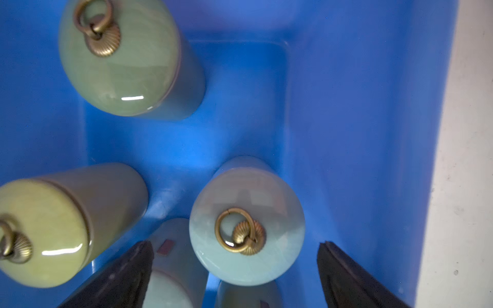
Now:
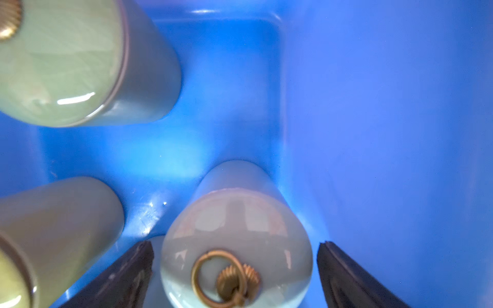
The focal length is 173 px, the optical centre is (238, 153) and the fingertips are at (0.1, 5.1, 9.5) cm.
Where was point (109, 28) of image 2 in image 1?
[171, 51]
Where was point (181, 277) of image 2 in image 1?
[206, 229]
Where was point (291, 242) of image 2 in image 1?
[289, 207]
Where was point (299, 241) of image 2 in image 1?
[294, 207]
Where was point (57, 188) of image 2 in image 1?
[102, 168]
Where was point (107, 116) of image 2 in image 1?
[151, 112]
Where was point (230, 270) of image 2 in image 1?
[243, 224]
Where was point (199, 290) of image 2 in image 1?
[220, 237]
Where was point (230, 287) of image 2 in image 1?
[243, 236]
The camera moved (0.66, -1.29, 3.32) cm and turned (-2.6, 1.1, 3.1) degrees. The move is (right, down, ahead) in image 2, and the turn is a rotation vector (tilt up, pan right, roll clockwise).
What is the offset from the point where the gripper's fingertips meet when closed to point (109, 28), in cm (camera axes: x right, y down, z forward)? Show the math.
Match in image 1: (171, 51)
Lens distortion: small
With the camera's turn undone = (171, 51) rotated by (2.6, -1.1, -3.1) degrees = (159, 43)
Shift in x = 159 - 109 = 50 px
Pixels from centre = 159 - 238 = -79 px
Depth = (focal length * move right - pixels from centre * move ahead) / shift = (173 * 0.66 - (-79) * 3.32) / 50 = (114.18 - (-262.28)) / 50 = 376.46 / 50 = 7.5 cm
Right of the camera ~ -5.6 cm
Down from the camera ~ -5.1 cm
From the fingertips = (right, down, depth) - fingertips = (-5.6, -5.1, 7.5) - (0.1, 5.1, 9.5) = (-5.7, -10.2, -2.0) cm
Would closing now pinch that exact spot? no
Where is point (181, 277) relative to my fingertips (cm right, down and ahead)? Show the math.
Match in image 1: (206, 229)
Lens distortion: small
With the camera's turn undone = (206, 229) rotated by (2.6, -1.1, -3.1) degrees = (207, 222)
Shift in y = 222 - 277 = -55 px
Pixels from centre = 222 - 153 = 69 px
Depth = (focal length * move down - pixels from centre * move ahead) / shift = (173 * (-1.29) - 69 * 3.32) / (-55) = (-223.17 - 229.08) / (-55) = -452.25 / (-55) = 8.2 cm
Right of the camera ~ -2.7 cm
Down from the camera ~ 5.5 cm
From the fingertips = (right, down, depth) - fingertips = (-2.7, 5.5, 8.2) - (0.1, 5.1, 9.5) = (-2.8, 0.4, -1.3) cm
Would closing now pinch that exact spot? maybe
